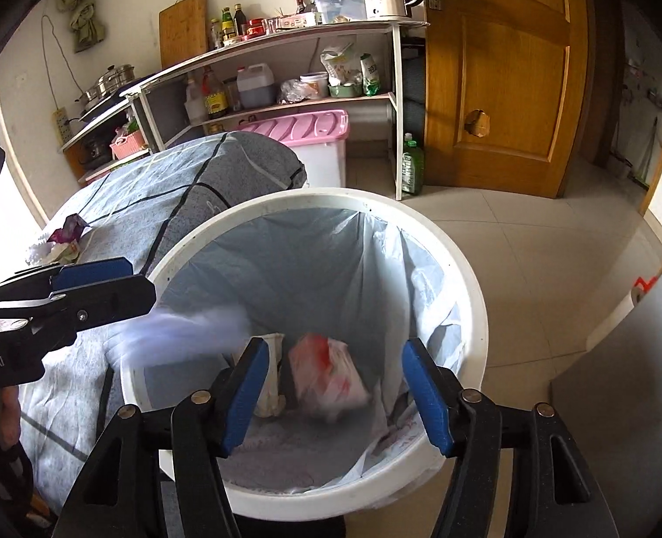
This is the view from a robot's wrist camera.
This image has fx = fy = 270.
In camera coordinates, the spot at (144,110) has a depth of 0.782 m.
The photo places the spot at (209,310) at a depth of 0.228 m.
Looking at the spot at (219,128) and the spot at (500,84), what sits nearer the lens is the spot at (500,84).
The distance between the camera and the spot at (147,105) comes out to 0.779 m.
From where the picture was taken, the spot at (146,186) is about 0.322 m away.
The spot at (513,442) sits 0.055 m from the camera.
